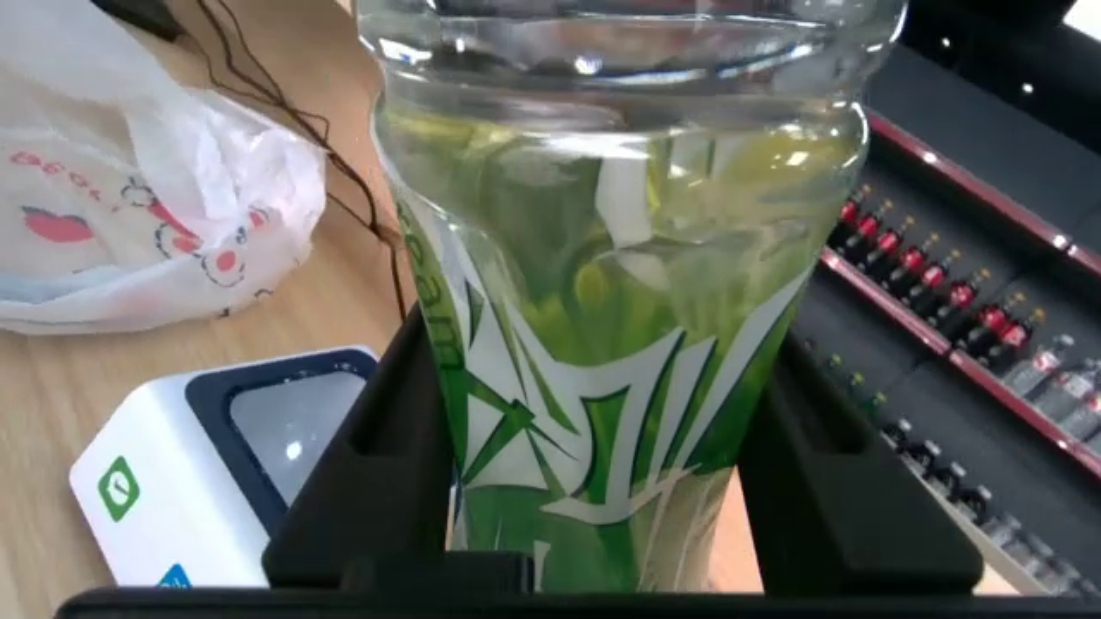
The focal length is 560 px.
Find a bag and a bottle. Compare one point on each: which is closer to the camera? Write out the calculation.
Bag: pixel (162, 188), depth ≈ 39.9 cm
Bottle: pixel (904, 274), depth ≈ 184.8 cm
Compare the depths: 39.9 < 184.8
Closer: bag
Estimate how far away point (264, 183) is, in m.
0.426
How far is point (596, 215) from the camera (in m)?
0.067
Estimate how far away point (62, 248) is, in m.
0.296
